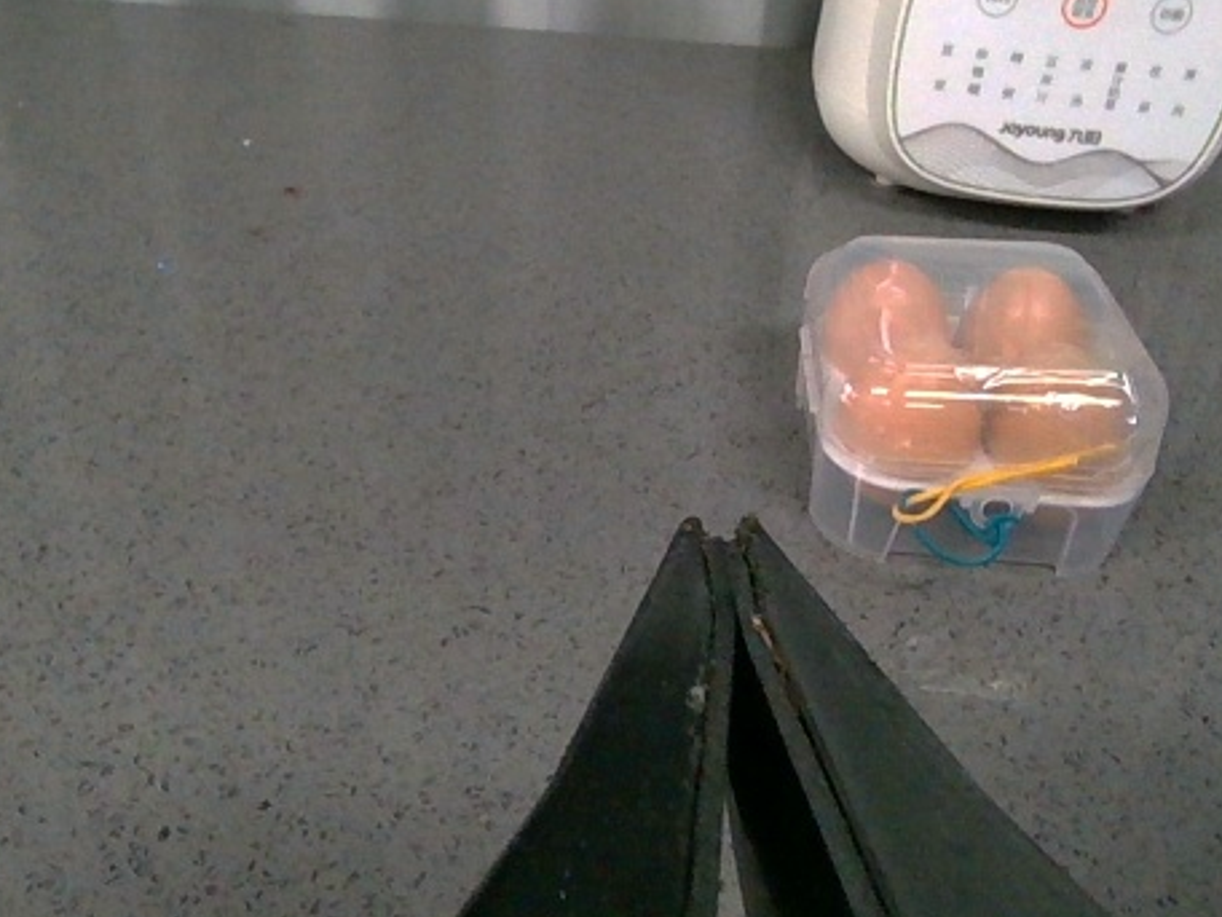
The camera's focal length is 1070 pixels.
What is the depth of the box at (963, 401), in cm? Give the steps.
Actual size ~ 10.3 cm
Edge pixels: (799, 387), (1165, 419)
Size in the image = sqrt((1165 - 799)**2 + (419 - 387)**2) = 367 px
Depth = focal length * actual size / size in the image = 1070 * 10.3 / 367 = 30.0 cm
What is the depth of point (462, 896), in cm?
23.3
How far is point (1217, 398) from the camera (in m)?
0.413
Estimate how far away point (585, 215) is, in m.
0.518
